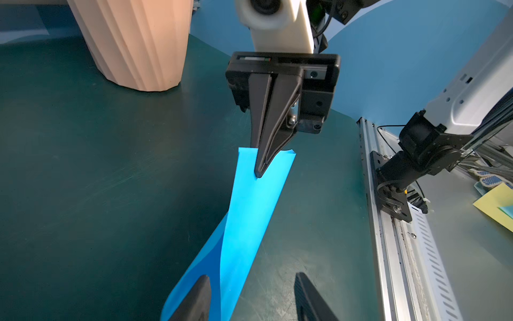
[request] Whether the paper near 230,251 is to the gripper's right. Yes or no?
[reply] No.
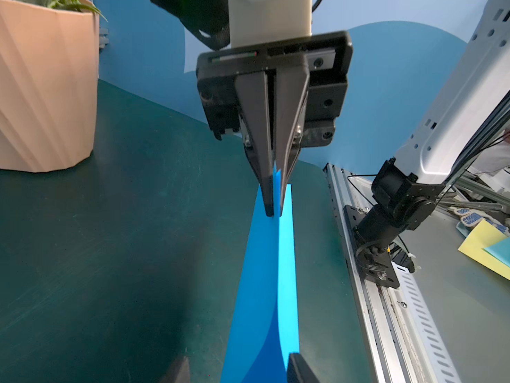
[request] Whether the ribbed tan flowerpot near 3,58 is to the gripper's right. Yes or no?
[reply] No.
